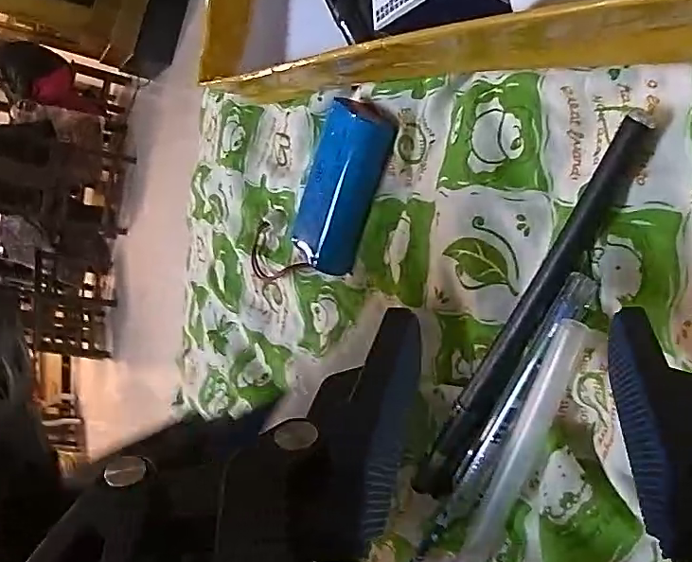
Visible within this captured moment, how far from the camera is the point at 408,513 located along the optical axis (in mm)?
199

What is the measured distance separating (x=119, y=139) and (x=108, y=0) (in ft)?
3.211

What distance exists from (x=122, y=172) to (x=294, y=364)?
10.521 ft

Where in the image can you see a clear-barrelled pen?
(516, 447)

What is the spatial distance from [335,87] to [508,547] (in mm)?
187

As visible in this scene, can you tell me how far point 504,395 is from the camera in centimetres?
16.1

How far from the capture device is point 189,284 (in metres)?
0.384

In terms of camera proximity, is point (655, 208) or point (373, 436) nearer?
point (373, 436)

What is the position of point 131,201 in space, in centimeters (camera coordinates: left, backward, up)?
(117.4, -297.4, 37.6)

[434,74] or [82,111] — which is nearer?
[434,74]

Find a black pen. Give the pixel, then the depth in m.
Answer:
(557, 250), 0.142 m

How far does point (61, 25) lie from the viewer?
92.24 inches

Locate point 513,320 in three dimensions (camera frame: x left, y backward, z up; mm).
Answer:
(-45, -155, -11)

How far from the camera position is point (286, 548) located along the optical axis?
66mm

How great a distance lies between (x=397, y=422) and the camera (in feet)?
0.317

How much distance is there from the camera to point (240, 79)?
0.231 meters

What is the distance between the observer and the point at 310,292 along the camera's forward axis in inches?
10.07

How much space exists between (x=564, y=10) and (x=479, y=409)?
112mm

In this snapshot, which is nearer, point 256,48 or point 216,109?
point 256,48
